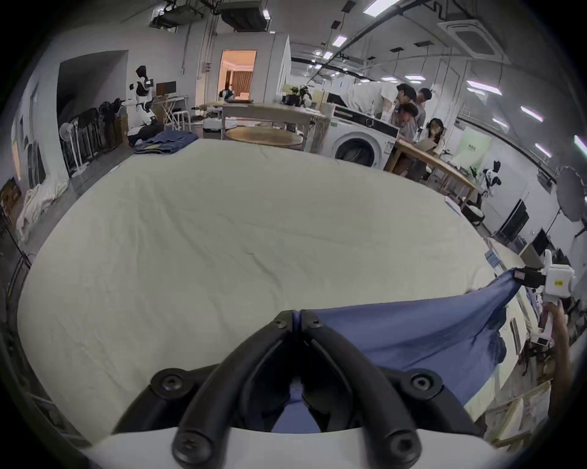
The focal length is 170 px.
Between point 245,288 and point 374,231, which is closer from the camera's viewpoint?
point 245,288

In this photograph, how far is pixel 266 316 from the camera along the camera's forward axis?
0.742ft

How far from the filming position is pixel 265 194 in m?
0.439

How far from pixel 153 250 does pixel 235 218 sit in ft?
0.583

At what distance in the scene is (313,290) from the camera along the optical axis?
0.889 ft

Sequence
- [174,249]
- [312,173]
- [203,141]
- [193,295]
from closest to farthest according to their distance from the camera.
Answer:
1. [193,295]
2. [174,249]
3. [312,173]
4. [203,141]

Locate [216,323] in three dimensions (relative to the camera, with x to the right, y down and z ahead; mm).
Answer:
(-104, 121, 202)

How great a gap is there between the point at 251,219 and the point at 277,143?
1.205 m

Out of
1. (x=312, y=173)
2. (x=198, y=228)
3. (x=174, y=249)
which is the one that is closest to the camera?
(x=174, y=249)

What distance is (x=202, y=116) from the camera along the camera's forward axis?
3.528 meters

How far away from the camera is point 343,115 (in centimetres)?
104.1

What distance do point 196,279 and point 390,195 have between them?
2.310 feet

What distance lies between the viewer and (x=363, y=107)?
1.398 meters

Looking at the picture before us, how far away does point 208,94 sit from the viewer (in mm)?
3959

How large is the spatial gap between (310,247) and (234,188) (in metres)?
0.258

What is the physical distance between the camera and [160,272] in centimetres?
22.8

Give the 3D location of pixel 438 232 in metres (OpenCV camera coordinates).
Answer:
(0.548, -0.009, 0.510)

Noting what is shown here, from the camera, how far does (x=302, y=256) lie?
315 millimetres

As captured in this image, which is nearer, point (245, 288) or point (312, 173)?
point (245, 288)

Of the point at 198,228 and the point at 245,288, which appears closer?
the point at 245,288

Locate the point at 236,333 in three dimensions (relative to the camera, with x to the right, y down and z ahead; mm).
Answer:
(-77, 131, 200)

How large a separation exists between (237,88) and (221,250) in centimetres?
657.1

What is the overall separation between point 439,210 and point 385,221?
1.721 ft
